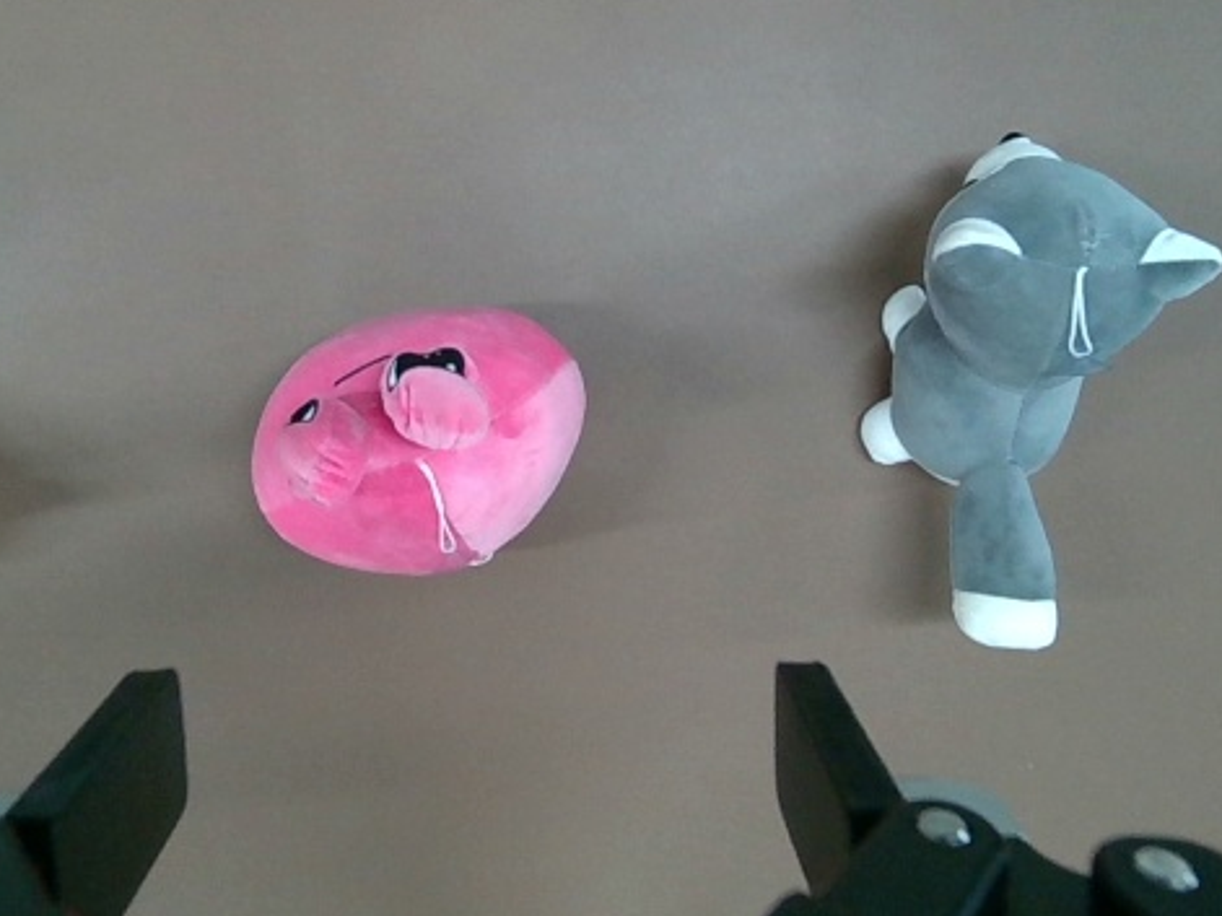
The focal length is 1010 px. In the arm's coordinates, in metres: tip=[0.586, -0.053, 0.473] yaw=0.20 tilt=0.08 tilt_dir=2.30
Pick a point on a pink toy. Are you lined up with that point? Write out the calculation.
Pink toy: pixel (421, 432)
Going straight down, the gripper lands at: (549, 398)
Error right in the image ≈ -0.056 m
Error up in the image ≈ -0.005 m
Image right, in the arm's axes = (cos(yaw), sin(yaw)) = (cos(0.20), sin(0.20)) = (0.980, 0.199)
Image up, in the arm's axes = (-sin(yaw), cos(yaw)) = (-0.199, 0.980)
Move = error right × image right + error up × image up = -0.056 × (0.980, 0.199) + (-0.005) × (-0.199, 0.980) = (-0.054, -0.016) m
New position = tip + move = (0.586, -0.053) + (-0.054, -0.016) = (0.532, -0.069) m
Distance to move = √((-0.054)² + (-0.016)²) = 0.056 m
Lined up (within 0.02 m)? 0.056 ≥ 0.02, so no
